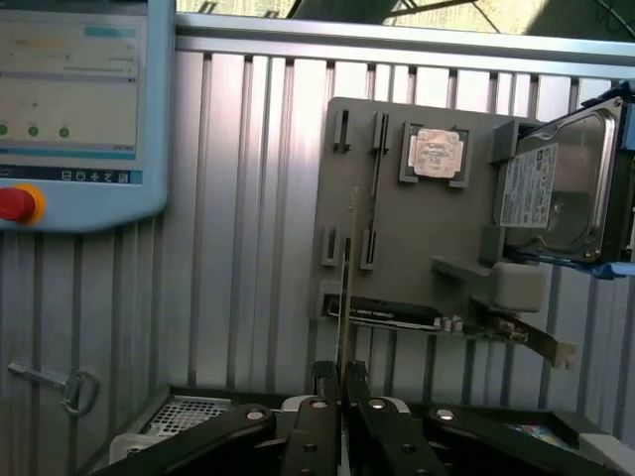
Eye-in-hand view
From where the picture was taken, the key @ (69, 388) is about 386mm away.
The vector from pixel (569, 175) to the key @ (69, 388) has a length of 476mm.
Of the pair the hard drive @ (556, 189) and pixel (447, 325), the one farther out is pixel (447, 325).
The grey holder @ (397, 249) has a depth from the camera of 377mm.
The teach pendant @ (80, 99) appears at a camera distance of 346mm.
